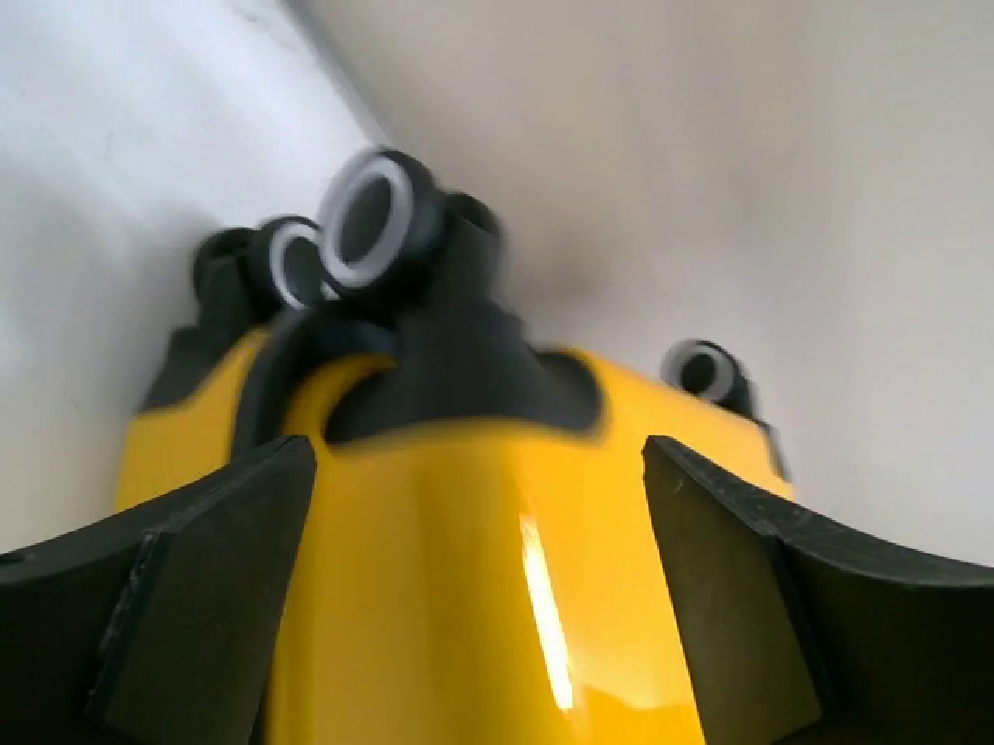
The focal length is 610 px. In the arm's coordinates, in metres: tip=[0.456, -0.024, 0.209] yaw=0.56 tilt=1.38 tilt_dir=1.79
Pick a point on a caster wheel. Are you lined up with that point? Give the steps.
Caster wheel: pixel (365, 233)
Spot straight below the gripper: (383, 458)
Gap right in the picture ≈ 0.010 m (measured in the arm's xy plane; from this camera angle, the point appears left of the landing spot)
Gap up in the picture ≈ 0.080 m
Picture right, in the arm's axes = (cos(yaw), sin(yaw)) = (cos(0.56), sin(0.56)) = (0.847, 0.531)
Picture up, in the arm's axes = (-sin(yaw), cos(yaw)) = (-0.531, 0.847)
Move = gap right × picture right + gap up × picture up = 0.010 × (0.847, 0.531) + 0.080 × (-0.531, 0.847) = (-0.034, 0.073) m
New position = tip + move = (0.456, -0.024) + (-0.034, 0.073) = (0.422, 0.049) m
Distance to move = √((-0.034)² + 0.073²) = 0.081 m
Lined up (within 0.02 m)? 0.081 ≥ 0.02, so no
